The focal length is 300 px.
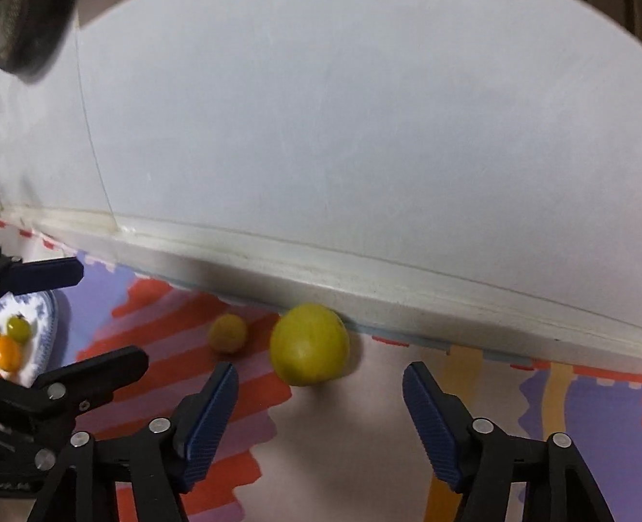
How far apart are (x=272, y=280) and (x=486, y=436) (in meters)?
0.163

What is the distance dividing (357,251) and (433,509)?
6.48 inches

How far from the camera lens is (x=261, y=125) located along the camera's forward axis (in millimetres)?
150

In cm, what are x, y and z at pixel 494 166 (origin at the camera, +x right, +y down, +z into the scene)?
(8.6, -4.9, 12.6)

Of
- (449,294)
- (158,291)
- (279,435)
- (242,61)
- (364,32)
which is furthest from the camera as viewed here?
(158,291)

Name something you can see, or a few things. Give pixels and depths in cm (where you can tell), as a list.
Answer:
- white tiled wall (365, 145): 14.3 cm
- blue-patterned plate (46, 334)
- dark pan (26, 15)

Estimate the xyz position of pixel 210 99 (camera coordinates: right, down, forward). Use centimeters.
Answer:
(-6.3, -9.4, 14.7)

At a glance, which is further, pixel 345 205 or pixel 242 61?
pixel 345 205

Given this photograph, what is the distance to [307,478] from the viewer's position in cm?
13.3

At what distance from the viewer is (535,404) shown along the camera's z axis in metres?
0.156

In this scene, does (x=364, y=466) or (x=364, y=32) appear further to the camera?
(x=364, y=466)

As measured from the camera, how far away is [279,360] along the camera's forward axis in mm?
161

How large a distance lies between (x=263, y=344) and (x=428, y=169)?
15.3cm

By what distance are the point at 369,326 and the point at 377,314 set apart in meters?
0.013

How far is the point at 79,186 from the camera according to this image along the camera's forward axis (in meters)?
0.227

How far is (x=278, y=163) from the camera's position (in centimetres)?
16.3

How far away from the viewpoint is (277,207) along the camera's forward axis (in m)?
0.183

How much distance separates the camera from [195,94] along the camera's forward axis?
146 millimetres
